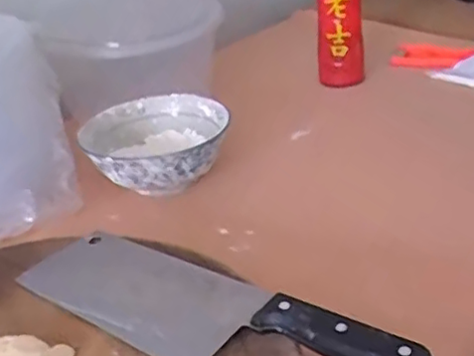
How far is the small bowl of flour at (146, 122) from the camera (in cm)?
65.0
